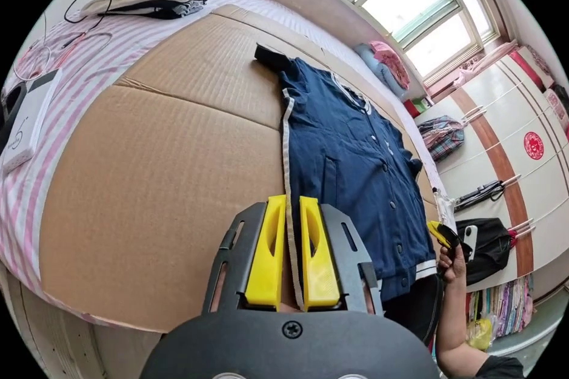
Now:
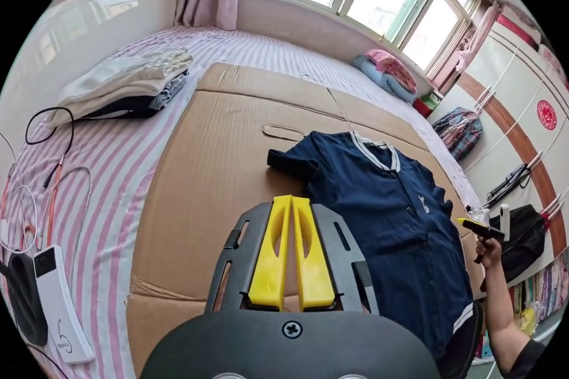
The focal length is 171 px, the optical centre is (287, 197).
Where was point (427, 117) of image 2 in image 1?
[413, 117]
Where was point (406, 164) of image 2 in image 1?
[378, 117]
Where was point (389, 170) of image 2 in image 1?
[359, 106]
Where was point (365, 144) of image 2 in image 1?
[343, 86]
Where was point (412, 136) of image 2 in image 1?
[392, 113]
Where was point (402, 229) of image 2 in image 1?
[363, 143]
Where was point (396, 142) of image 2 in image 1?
[374, 104]
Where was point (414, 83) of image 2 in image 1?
[408, 81]
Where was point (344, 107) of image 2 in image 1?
[332, 63]
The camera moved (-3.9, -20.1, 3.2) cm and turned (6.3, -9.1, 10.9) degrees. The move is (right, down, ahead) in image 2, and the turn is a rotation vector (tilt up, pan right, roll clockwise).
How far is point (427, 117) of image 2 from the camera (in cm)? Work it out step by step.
In image 1: (413, 117)
Lens distortion: too large to triangulate
Depth ≈ 177.2 cm
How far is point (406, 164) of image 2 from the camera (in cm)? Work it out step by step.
In image 1: (378, 117)
Lens distortion: too large to triangulate
Depth ≈ 51.4 cm
